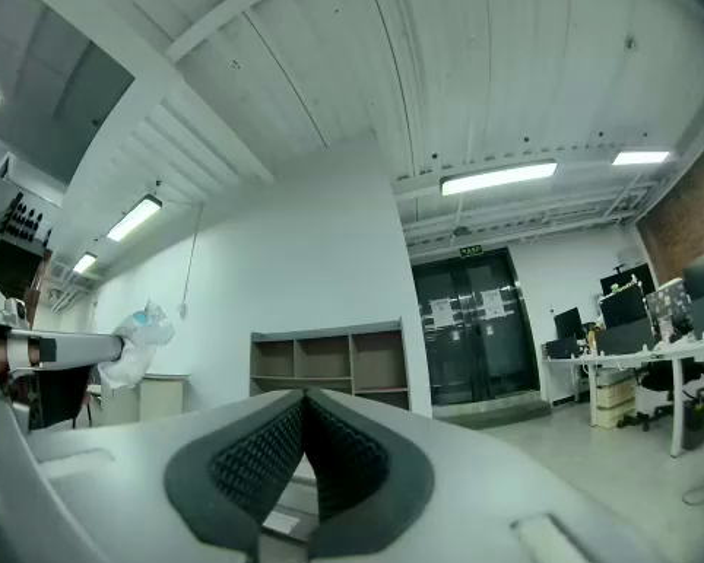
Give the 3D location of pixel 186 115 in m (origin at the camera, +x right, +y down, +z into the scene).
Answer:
(-1.264, -1.383, 1.231)

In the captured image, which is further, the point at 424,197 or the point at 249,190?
the point at 424,197

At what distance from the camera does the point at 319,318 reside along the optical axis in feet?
4.333

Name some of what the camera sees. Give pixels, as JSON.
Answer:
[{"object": "wad", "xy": [143, 330]}]

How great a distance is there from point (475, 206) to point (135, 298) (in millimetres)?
4680

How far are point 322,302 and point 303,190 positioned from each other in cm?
97.6

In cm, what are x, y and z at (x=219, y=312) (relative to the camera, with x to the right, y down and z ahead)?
(-105.2, 25.3, 155.8)

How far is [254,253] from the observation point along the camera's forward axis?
1.645 m

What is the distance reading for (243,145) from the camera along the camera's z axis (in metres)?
1.451

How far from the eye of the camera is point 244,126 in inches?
58.07

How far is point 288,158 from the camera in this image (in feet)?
6.120

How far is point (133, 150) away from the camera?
4.232ft

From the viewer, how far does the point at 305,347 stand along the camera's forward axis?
1.236m

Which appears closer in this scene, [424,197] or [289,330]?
[289,330]

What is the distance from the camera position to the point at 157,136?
1275 millimetres

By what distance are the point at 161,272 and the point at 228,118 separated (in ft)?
6.232

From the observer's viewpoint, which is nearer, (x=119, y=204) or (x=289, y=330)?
(x=289, y=330)

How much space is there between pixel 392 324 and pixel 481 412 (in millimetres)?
3039
